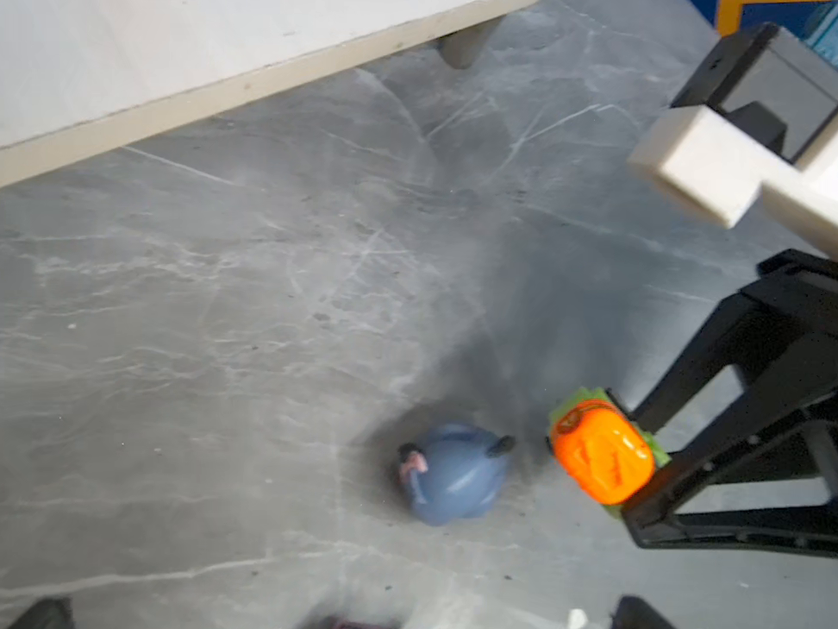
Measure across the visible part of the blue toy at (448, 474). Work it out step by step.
Actual size ≈ 4.0 cm
Opposite edges: (398, 474), (506, 474)
Size in the image = 506 - 398 = 108 px
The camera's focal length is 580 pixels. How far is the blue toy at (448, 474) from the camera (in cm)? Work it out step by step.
Distance from the camera = focal length · actual size / size in the image = 580 · 4.0 / 108 = 21.5 cm
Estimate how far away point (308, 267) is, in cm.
25.6
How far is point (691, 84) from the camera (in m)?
0.17
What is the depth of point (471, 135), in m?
0.33
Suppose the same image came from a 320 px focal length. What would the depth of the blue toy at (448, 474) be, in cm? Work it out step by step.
Distance from the camera = focal length · actual size / size in the image = 320 · 4.0 / 108 = 11.9 cm
